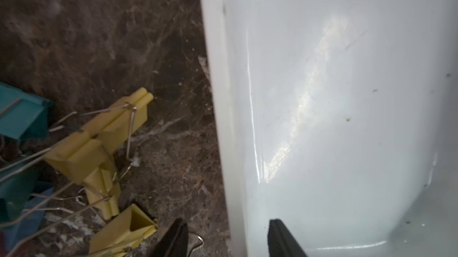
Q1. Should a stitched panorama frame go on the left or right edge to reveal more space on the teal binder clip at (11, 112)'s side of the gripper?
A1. left

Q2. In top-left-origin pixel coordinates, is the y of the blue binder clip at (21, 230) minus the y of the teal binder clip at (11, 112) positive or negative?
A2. positive

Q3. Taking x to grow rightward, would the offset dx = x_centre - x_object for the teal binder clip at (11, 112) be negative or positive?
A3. positive

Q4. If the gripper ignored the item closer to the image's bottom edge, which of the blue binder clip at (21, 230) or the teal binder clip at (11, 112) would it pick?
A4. the teal binder clip

